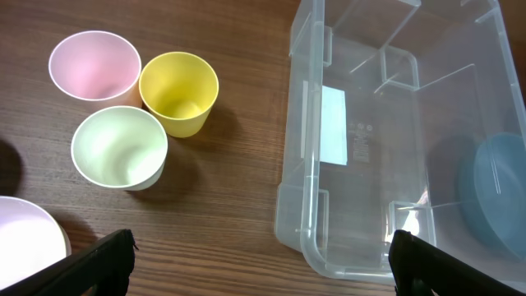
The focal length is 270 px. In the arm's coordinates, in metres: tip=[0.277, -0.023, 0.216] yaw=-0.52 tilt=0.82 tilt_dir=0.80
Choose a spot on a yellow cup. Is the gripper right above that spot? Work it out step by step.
Yellow cup: at (177, 80)
Going straight down, the gripper lands at: (211, 240)
Gap right in the image ≈ -0.054 m
Gap up in the image ≈ 0.177 m
Image right, in the arm's axes = (cos(yaw), sin(yaw)) = (cos(-0.52), sin(-0.52)) = (0.868, -0.497)
Image up, in the arm's axes = (-sin(yaw), cos(yaw)) = (0.497, 0.868)
Move = gap right × image right + gap up × image up = -0.054 × (0.868, -0.497) + 0.177 × (0.497, 0.868) = (0.041, 0.180) m
Goal = tip + move = (0.277, -0.023) + (0.041, 0.180) = (0.318, 0.157) m
Length of the move = √(0.041² + 0.180²) = 0.185 m
Lined up (within 0.02 m)? 0.185 ≥ 0.02, so no
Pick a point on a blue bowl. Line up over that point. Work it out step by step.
Blue bowl: at (491, 184)
Going straight down, the gripper lands at: (211, 240)
Gap right in the image ≈ 0.330 m
Gap up in the image ≈ 0.067 m
Image right, in the arm's axes = (cos(yaw), sin(yaw)) = (cos(-0.52), sin(-0.52)) = (0.868, -0.497)
Image up, in the arm's axes = (-sin(yaw), cos(yaw)) = (0.497, 0.868)
Move = gap right × image right + gap up × image up = 0.330 × (0.868, -0.497) + 0.067 × (0.497, 0.868) = (0.320, -0.106) m
Goal = tip + move = (0.277, -0.023) + (0.320, -0.106) = (0.597, -0.129) m
Length of the move = √(0.320² + (-0.106)²) = 0.337 m
Already lined up (within 0.02 m)? 0.337 ≥ 0.02, so no
